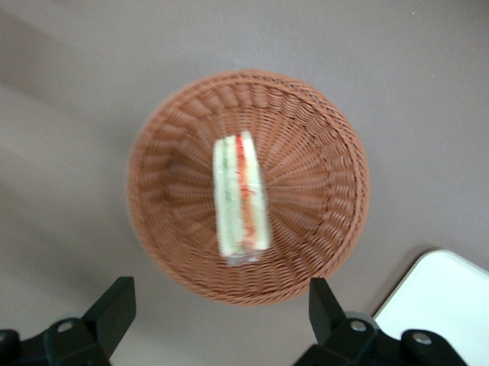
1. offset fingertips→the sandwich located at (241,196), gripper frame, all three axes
right by 0.7 cm; up by 1.7 cm; forward by 15.4 cm
